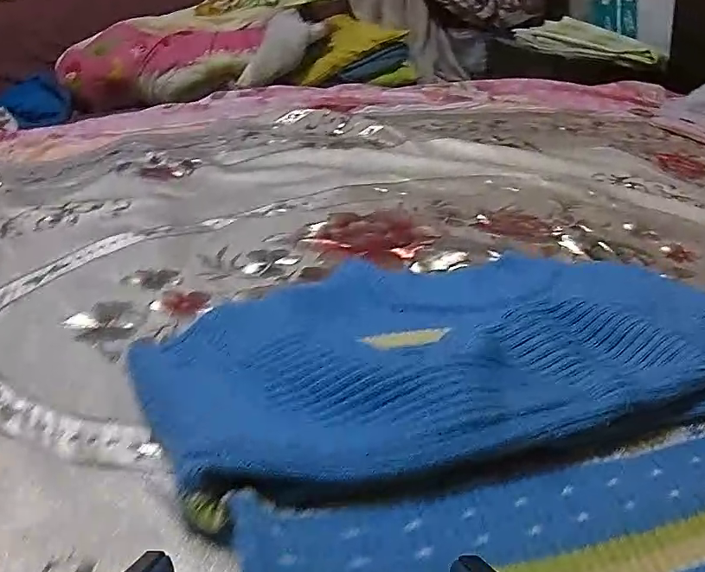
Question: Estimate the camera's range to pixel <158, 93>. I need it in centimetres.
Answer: Approx. 157.0 centimeters.

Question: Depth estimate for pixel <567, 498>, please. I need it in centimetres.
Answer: Approx. 22.5 centimeters.

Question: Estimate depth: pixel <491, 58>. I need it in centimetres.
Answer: Approx. 192.0 centimeters.

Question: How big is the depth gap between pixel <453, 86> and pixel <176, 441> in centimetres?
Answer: Approx. 100.1 centimeters.

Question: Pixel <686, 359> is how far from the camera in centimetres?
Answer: Approx. 28.1 centimeters.

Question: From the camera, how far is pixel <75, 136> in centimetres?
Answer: Approx. 93.5 centimeters.

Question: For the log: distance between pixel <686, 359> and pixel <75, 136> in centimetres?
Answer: Approx. 92.3 centimeters.

